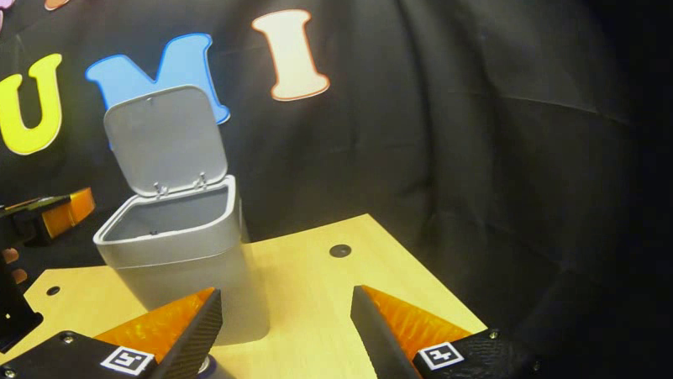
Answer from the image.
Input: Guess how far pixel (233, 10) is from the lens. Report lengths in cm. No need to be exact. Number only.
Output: 53
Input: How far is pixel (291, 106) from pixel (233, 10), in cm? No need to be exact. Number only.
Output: 36
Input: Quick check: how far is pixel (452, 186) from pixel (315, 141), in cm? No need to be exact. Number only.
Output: 45
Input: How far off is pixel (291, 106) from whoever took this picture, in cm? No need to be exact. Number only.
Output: 69
